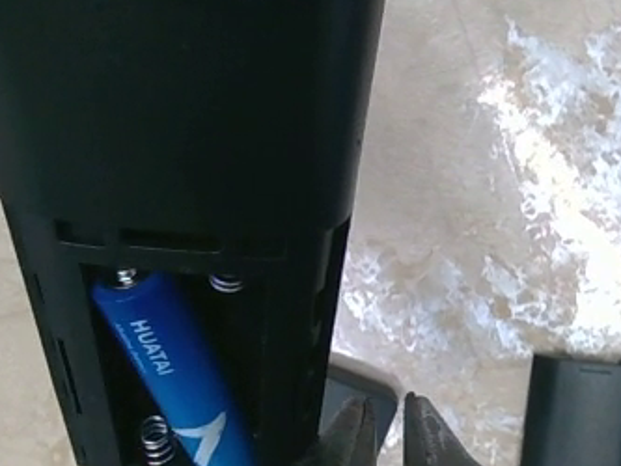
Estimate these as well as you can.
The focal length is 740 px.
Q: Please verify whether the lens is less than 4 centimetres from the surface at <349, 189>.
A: no
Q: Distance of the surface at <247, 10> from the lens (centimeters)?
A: 6.6 centimetres
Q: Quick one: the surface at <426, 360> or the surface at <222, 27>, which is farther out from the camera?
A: the surface at <426, 360>
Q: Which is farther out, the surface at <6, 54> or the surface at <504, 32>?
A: the surface at <504, 32>
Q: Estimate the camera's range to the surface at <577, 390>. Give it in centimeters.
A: 23.4 centimetres
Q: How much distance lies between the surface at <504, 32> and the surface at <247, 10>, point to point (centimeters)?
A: 18.4 centimetres
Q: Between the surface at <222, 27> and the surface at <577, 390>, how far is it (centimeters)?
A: 20.5 centimetres
